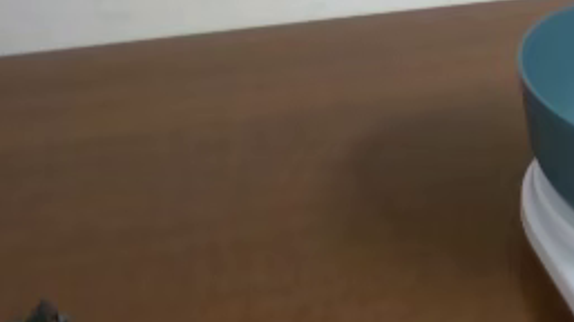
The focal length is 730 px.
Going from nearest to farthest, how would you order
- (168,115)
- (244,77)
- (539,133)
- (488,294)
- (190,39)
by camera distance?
(539,133), (488,294), (168,115), (244,77), (190,39)

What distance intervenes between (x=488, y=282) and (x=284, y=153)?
164 millimetres

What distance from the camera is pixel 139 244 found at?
15.88 inches

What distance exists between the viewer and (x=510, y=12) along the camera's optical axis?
0.614 meters

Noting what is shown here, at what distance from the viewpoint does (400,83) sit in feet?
1.710

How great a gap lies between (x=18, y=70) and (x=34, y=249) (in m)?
0.229

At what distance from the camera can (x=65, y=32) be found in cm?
61.5

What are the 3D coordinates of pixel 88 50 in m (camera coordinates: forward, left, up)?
(0.616, 0.157, 0.090)

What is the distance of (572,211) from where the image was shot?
322 millimetres

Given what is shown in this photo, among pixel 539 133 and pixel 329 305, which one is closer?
pixel 539 133

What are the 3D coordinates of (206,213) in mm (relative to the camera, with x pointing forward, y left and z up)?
(419, 42, -28)

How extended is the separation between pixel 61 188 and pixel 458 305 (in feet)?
0.804

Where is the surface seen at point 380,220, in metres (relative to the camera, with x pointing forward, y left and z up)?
(0.397, -0.052, -0.032)

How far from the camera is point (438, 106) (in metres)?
0.488

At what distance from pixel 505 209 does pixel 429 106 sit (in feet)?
0.394

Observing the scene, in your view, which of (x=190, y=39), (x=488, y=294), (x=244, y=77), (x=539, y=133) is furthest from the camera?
(x=190, y=39)

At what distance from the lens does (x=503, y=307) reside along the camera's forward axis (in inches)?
13.07

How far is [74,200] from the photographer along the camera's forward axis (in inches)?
17.46

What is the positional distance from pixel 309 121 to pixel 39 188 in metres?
0.166

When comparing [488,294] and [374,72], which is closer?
[488,294]

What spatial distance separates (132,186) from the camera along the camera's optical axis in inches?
17.63

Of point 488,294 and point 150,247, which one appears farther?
point 150,247

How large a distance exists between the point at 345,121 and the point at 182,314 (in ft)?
0.595
